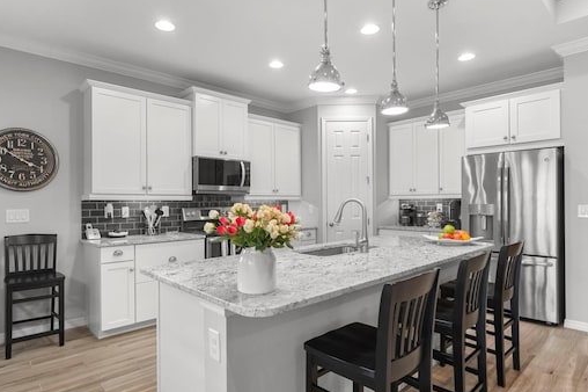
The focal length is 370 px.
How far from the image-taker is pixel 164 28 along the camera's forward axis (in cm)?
329

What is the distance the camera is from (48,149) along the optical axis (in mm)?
3649

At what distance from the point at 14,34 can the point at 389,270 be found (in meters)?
3.82

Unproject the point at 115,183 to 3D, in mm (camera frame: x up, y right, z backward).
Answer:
(123, -1818, -3778)

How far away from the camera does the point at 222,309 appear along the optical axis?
1.56 meters

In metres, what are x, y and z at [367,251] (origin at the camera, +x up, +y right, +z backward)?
(-0.41, 0.55, -2.81)

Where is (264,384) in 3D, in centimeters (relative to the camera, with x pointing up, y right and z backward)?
(-89, -14, -175)

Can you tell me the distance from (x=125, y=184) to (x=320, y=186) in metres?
2.71

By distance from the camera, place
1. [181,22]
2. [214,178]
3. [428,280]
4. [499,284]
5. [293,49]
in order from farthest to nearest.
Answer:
1. [214,178]
2. [293,49]
3. [181,22]
4. [499,284]
5. [428,280]

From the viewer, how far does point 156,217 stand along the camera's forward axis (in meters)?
4.37

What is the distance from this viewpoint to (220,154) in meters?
4.61

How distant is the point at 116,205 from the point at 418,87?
4122mm

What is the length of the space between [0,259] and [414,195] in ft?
16.1

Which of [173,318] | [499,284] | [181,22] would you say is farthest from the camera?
[181,22]

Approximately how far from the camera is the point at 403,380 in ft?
6.27

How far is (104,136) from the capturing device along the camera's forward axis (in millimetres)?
3717

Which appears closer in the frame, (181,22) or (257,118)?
(181,22)

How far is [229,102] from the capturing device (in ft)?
15.4

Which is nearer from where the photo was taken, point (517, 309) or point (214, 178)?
point (517, 309)

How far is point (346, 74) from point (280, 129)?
4.49ft

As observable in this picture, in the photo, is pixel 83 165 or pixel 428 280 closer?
pixel 428 280

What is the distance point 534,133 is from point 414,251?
2299 millimetres

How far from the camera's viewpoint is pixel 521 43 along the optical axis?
367 cm
